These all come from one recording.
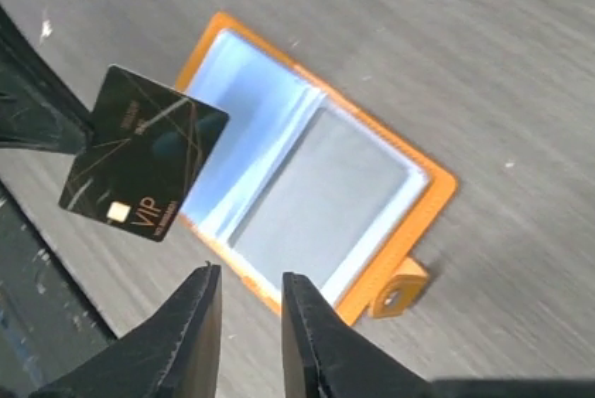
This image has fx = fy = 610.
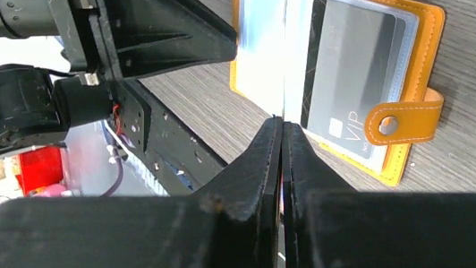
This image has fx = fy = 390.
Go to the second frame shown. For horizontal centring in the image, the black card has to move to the left.
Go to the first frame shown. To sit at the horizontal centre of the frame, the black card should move right.
